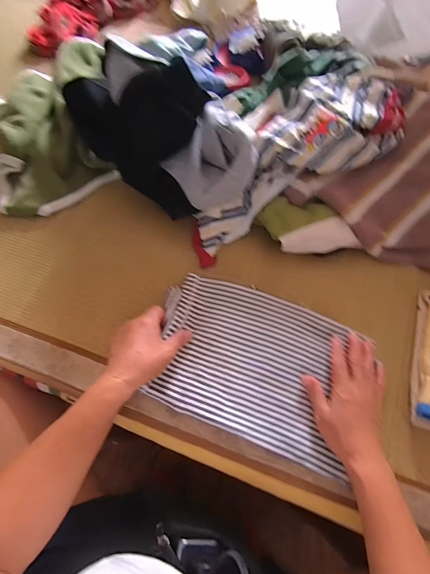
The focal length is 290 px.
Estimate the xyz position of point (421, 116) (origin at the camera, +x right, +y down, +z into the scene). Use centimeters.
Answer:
(34.4, -28.3, 49.1)

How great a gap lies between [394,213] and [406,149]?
106 millimetres

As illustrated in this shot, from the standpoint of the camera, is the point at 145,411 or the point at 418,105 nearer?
the point at 145,411

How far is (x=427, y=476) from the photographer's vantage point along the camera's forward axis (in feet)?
1.31

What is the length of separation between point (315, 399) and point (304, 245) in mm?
229

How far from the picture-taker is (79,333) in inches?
17.89

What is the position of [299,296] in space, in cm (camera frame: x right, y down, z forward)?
(13.9, 1.5, 48.5)

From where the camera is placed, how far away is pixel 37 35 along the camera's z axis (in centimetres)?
68.7

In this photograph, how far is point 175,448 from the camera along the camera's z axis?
0.41 metres

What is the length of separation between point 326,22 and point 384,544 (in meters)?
1.07

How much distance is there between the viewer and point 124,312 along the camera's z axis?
46.9 centimetres

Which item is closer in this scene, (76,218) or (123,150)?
(123,150)

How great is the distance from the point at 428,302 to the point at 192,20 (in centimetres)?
83.3

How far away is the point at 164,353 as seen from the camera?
15.12 inches

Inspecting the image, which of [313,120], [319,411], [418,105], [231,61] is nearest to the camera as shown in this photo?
[319,411]

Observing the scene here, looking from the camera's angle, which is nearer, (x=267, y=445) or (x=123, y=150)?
(x=267, y=445)

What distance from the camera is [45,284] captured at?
0.49 meters

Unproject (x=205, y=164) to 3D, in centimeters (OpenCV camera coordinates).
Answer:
(-1.5, -19.3, 46.4)

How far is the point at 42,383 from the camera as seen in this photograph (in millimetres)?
429

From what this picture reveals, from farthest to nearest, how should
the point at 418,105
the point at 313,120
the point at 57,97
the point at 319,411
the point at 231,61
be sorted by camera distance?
1. the point at 231,61
2. the point at 57,97
3. the point at 418,105
4. the point at 313,120
5. the point at 319,411

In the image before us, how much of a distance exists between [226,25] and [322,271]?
2.192 feet

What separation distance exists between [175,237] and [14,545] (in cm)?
42.4

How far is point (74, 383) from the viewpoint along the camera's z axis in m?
0.43
